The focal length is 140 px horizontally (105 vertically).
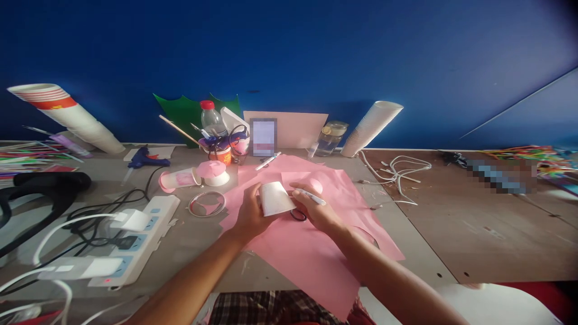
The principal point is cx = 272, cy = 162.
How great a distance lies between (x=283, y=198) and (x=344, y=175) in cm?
28.3

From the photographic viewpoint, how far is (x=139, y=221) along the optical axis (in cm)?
27.3

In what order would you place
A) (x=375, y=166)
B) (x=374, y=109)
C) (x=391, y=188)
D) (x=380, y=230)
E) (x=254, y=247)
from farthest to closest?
1. (x=375, y=166)
2. (x=391, y=188)
3. (x=374, y=109)
4. (x=380, y=230)
5. (x=254, y=247)

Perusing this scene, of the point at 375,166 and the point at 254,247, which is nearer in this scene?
the point at 254,247

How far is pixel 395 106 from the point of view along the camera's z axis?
37.8cm

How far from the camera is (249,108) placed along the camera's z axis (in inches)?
16.37

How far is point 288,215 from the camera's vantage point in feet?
1.135

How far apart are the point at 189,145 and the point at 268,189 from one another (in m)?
0.406

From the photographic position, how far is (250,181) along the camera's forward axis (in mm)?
425

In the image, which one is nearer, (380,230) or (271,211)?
(271,211)

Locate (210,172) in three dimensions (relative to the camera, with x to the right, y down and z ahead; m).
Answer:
(-0.156, 0.032, 0.359)

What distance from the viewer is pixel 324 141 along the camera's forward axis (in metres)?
0.489

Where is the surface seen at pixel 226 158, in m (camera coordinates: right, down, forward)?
(-0.141, -0.018, 0.440)

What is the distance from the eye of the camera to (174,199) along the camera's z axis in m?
0.347

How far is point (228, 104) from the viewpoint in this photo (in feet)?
1.306

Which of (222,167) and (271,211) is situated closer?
(271,211)

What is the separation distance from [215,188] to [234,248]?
0.675 ft

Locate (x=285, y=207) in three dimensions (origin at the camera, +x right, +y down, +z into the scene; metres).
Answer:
(0.023, 0.108, 0.262)

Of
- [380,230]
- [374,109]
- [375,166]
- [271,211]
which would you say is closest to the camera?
[271,211]

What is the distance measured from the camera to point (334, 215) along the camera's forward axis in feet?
0.855

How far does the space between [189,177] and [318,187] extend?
13.76 inches

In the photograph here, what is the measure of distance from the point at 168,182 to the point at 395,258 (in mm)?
552

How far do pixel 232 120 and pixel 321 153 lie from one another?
13.35 inches
